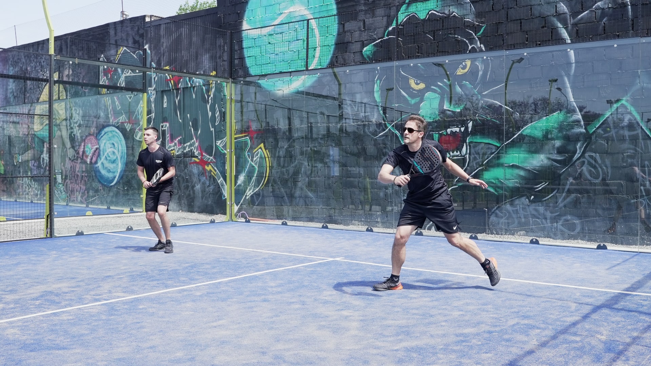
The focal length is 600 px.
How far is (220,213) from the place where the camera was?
47.6ft

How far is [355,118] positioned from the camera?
12.2 metres

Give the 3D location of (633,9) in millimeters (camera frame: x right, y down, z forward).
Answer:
(4952, -2788, 9641)

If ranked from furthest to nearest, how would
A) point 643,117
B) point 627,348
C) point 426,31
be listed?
point 426,31
point 643,117
point 627,348

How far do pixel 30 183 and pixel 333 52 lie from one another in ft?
26.8

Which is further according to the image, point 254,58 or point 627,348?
point 254,58

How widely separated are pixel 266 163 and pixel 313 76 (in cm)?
226

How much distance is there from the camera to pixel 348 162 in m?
12.4

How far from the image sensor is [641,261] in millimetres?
8211

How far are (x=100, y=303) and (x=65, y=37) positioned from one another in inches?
642

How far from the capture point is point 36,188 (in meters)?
14.2

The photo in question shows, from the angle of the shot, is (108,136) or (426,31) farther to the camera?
(108,136)

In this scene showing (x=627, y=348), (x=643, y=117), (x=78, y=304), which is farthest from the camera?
(x=643, y=117)

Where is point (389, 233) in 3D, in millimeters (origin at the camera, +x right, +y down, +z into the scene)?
(1248, 985, 11648)

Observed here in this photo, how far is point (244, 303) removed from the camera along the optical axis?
563 cm

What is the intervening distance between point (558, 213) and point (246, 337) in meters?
7.02

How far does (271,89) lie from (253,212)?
9.32ft

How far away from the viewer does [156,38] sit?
17750 millimetres

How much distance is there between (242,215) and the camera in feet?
45.9

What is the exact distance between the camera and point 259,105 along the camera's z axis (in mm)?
13633

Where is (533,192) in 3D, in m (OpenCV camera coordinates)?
(3.52, 0.16, 10.14)

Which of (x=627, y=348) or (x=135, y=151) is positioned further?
(x=135, y=151)

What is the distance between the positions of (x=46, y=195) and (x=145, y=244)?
2123 millimetres
